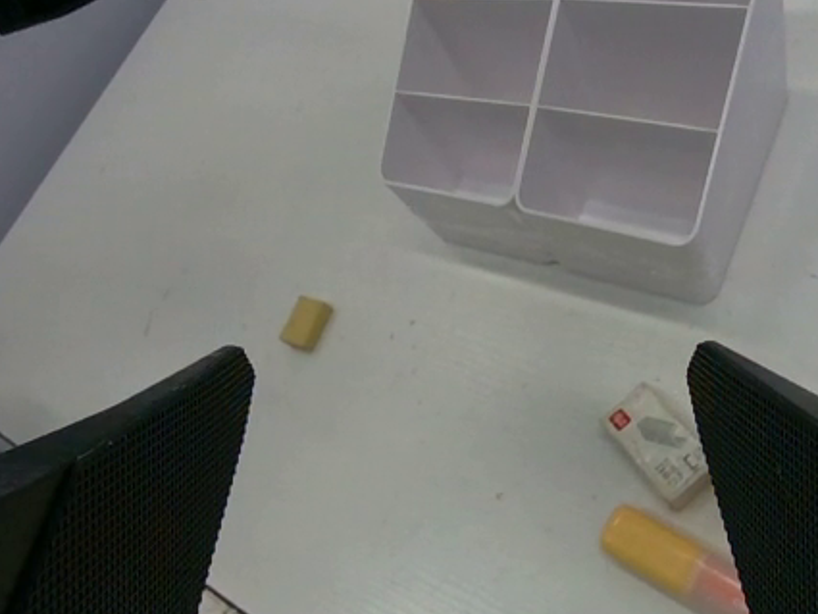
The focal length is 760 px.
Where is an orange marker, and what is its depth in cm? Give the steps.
Location: (663, 555)
Endpoints: (673, 595), (702, 546)
Size in pixels = √((702 - 673)² + (595 - 546)²) = 57 px
Real size ≈ 2.4 cm
Depth = focal length × real size / size in pixels = 760 × 2.4 / 57 = 32.0 cm
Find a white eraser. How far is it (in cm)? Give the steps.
Location: (663, 447)
Endpoints: (625, 400), (698, 490)
Size in pixels = √((698 - 625)² + (490 - 400)²) = 116 px
Real size ≈ 5.2 cm
Depth = focal length × real size / size in pixels = 760 × 5.2 / 116 = 34.1 cm
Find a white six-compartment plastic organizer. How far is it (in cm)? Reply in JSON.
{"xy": [586, 120], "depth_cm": 36.6}
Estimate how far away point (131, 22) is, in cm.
82.4
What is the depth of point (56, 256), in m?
0.66
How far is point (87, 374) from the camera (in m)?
0.57
